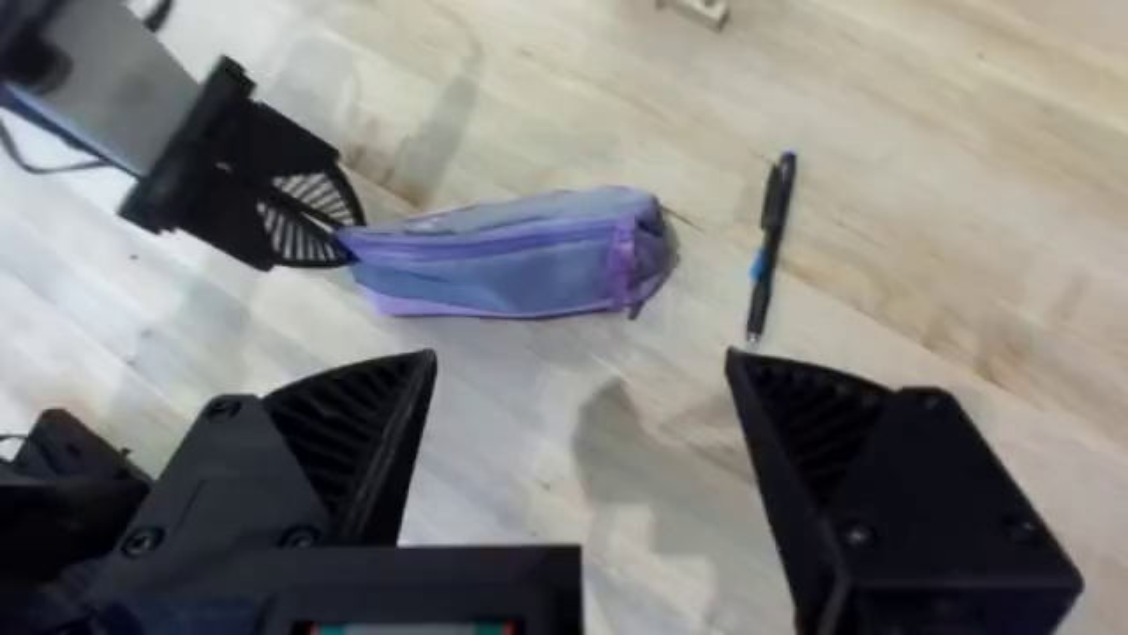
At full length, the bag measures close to twenty centimetres.
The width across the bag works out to seven centimetres.
